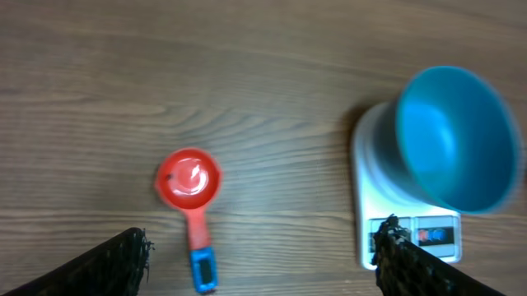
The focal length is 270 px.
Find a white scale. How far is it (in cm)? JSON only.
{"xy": [432, 222], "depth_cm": 35.7}
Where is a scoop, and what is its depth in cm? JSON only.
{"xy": [189, 173], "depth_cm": 28.1}
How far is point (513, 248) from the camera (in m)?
0.412
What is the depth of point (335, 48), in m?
0.400
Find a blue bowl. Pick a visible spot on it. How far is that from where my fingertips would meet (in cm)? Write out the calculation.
Where the fingertips would meet: pixel (262, 243), depth ≈ 9.5 cm
Blue bowl: pixel (456, 131), depth ≈ 35.9 cm
Forward = object depth − fingertip depth = 35.9 − 9.5 = 26.4 cm
Right of the fingertips ≈ 26.1 cm
Down from the fingertips ≈ -5.8 cm
Distance = √(forward² + right² + down²) = √(26.4² + 26.1² + (-5.8)²) = 37.6 cm
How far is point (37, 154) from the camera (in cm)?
27.2
